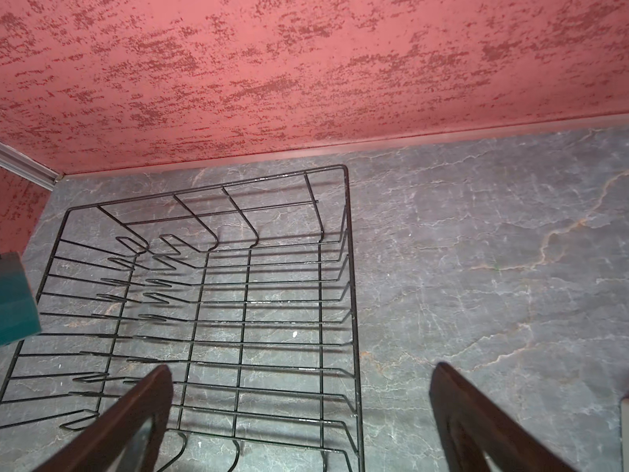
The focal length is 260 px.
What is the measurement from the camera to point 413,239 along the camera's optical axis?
1.253 feet

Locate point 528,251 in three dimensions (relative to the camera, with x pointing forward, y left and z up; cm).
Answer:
(34.6, -26.4, -1.8)

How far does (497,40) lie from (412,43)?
0.305 feet

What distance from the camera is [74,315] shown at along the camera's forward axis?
1.391ft

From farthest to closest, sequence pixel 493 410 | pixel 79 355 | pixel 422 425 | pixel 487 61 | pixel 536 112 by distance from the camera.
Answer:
pixel 79 355 → pixel 536 112 → pixel 487 61 → pixel 422 425 → pixel 493 410

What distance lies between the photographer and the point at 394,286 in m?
0.365

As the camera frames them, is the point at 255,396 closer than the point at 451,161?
Yes

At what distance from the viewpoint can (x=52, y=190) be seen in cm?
60.7

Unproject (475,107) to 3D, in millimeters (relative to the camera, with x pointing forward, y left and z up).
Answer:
(398, -233, 175)

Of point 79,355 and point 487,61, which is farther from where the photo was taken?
point 79,355

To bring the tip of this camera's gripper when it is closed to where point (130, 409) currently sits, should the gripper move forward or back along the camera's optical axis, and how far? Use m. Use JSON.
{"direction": "back", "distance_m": 0.025}

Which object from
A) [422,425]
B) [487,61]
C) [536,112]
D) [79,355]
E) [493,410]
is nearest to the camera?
[493,410]

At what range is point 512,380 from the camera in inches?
12.08

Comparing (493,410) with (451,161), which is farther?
(451,161)

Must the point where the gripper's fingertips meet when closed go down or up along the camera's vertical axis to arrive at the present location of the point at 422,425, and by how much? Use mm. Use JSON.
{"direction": "down", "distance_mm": 149}

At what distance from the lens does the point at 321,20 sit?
0.964ft

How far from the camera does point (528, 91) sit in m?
0.371

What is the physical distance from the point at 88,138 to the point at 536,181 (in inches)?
30.80

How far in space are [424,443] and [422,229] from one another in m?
0.236

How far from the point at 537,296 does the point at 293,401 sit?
1.041 feet

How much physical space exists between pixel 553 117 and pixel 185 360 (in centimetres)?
62.8

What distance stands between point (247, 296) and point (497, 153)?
416mm

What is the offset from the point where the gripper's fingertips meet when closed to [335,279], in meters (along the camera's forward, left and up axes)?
(0.265, -0.033, -0.005)

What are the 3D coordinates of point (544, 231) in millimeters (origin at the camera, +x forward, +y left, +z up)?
(350, -286, 6)

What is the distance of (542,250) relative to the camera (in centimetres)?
34.4

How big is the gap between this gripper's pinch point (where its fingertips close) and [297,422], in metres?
0.293

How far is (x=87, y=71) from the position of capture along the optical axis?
36.3cm
